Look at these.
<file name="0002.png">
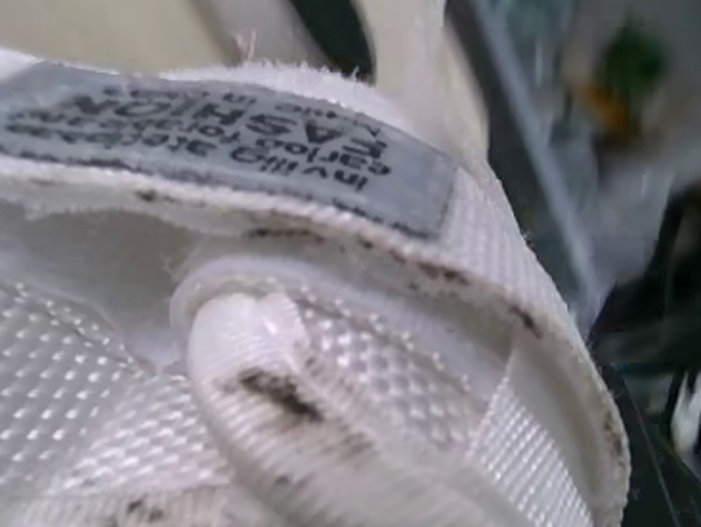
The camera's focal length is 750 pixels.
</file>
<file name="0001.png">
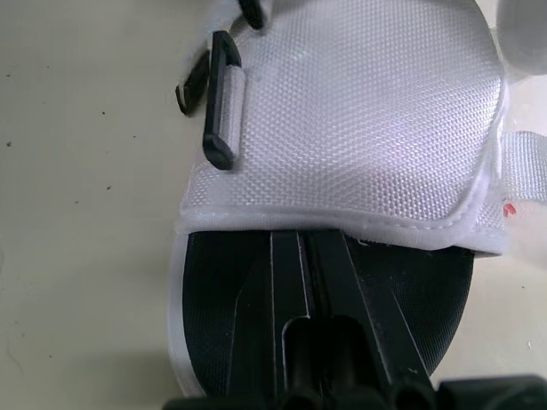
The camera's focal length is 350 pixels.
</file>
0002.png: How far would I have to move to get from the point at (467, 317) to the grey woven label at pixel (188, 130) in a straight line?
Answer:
3 centimeters
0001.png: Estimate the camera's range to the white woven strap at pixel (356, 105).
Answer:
10 centimeters
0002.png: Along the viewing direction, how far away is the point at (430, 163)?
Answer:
7 centimeters
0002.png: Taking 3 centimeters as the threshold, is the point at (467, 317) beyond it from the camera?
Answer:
yes
